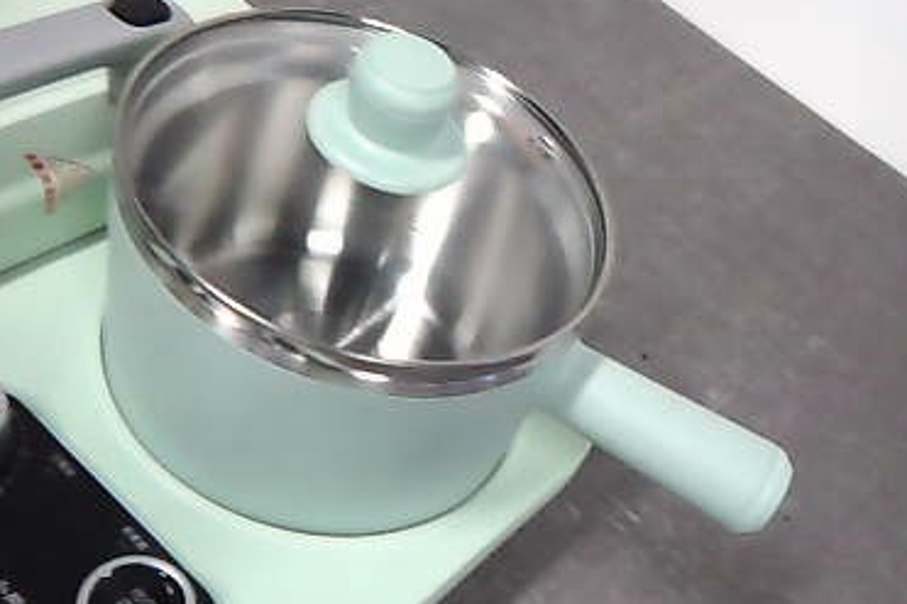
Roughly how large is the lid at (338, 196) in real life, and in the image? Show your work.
Actual span ~ 15.6 cm
Edge pixels: (121, 106), (593, 302)
Span in the image = sqrt((593 - 121)**2 + (302 - 106)**2) = 511 px
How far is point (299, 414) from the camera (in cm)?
31.6
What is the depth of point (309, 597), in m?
0.35
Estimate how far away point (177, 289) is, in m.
0.31
